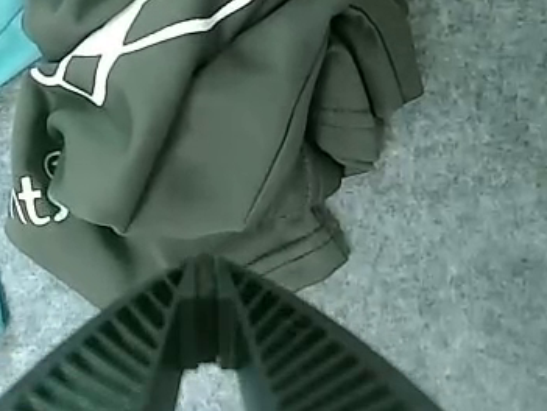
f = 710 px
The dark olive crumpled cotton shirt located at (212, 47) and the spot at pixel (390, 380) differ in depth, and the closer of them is the spot at pixel (390, 380).
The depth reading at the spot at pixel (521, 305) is 259 mm.
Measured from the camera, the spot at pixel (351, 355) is 105 mm away.
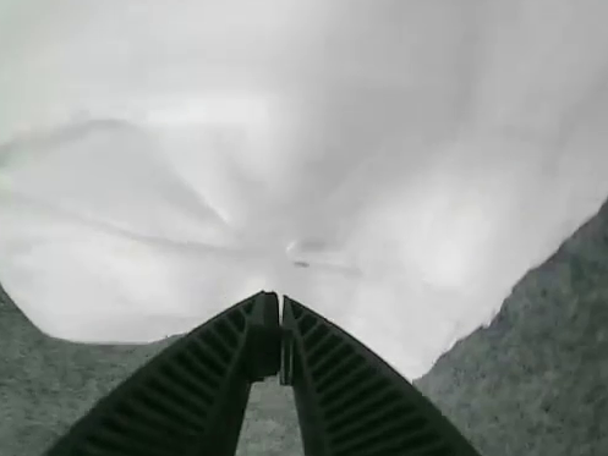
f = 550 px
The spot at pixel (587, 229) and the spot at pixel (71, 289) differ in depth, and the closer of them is the spot at pixel (71, 289).
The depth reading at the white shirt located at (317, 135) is 162 mm.
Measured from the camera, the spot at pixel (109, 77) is 149 mm away.
